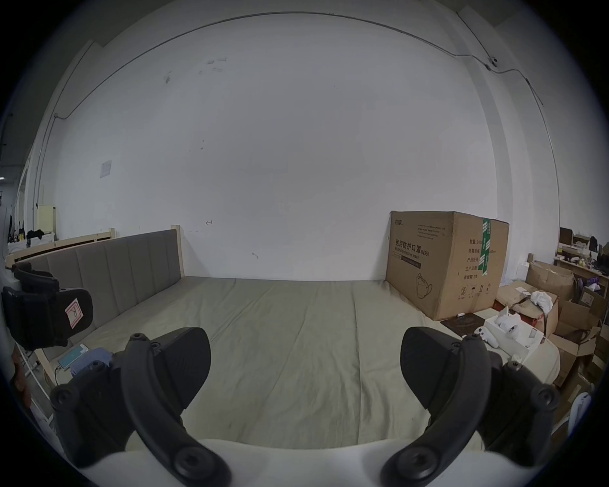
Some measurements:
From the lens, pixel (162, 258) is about 91.8 centimetres away.
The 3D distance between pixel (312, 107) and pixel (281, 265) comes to 111.7 centimetres.
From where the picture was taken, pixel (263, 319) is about 71.2 centimetres away.
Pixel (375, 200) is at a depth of 116.2 centimetres.
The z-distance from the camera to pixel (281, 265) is 120.8 centimetres.
